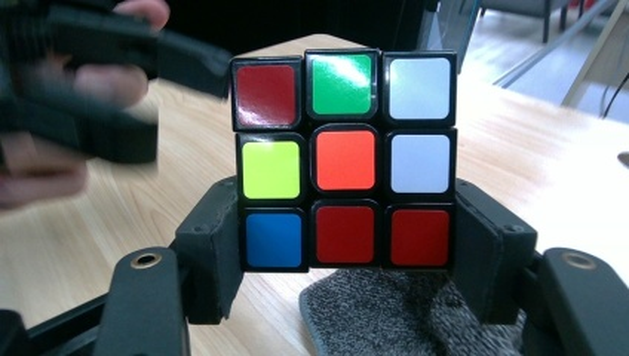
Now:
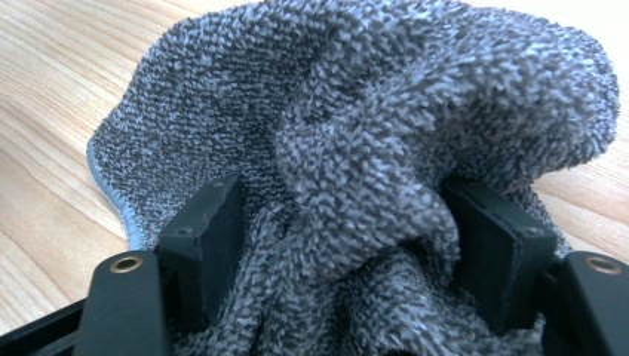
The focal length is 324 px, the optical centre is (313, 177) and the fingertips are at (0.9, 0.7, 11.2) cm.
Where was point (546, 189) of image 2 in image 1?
out of view
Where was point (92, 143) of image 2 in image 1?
[307, 295]
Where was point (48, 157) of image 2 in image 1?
[268, 301]
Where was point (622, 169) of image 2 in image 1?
out of view
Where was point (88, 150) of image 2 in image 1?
[301, 299]
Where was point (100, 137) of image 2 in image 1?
[314, 293]
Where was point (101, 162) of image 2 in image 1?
[312, 307]
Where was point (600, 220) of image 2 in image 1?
out of view
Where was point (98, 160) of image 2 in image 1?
[310, 306]
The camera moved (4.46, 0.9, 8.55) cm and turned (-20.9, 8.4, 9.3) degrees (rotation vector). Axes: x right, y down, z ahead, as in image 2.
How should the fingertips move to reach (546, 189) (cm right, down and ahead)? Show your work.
Match in image 1: out of view, so can't triangulate
Estimated depth ≈ 12.5 cm
Right of the camera = (x - centre x) × depth / focal length = (546 - 313) × 12.5 / 324 = 9.0 cm
Down from the camera = (y - centre y) × depth / focal length = (189 - 177) × 12.5 / 324 = 0.5 cm
Offset = (right, down, depth) - fingertips = (9.0, 0.5, 12.5) - (0.9, 0.7, 11.2) = (8.1, -0.2, 1.3) cm
Would closing now pinch that exact spot? no
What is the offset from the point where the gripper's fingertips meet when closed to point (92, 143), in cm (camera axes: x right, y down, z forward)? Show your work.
Match in image 1: (307, 295)
Lens distortion: small
With the camera's turn undone = (307, 295) rotated by (20.9, -8.4, -9.3) degrees = (269, 176)
Parallax in x = 269 - 92 = 177 px
Pixels from centre = 269 - 313 = -44 px
Depth = (focal length × move right - pixels from centre × move ahead) / parallax = (324 × 4.46 - (-44) × 8.55) / 177 = (1445.04 - (-376.2)) / 177 = 1821.24 / 177 = 10.3 cm
Right of the camera = (x - centre x) × depth / focal length = (92 - 313) × 10.3 / 324 = -7.0 cm
Down from the camera = (y - centre y) × depth / focal length = (143 - 177) × 10.3 / 324 = -1.1 cm
Offset = (right, down, depth) - fingertips = (-7.0, -1.1, 10.3) - (0.9, 0.7, 11.2) = (-7.9, -1.8, -0.9) cm
Would closing now pinch that exact spot? no
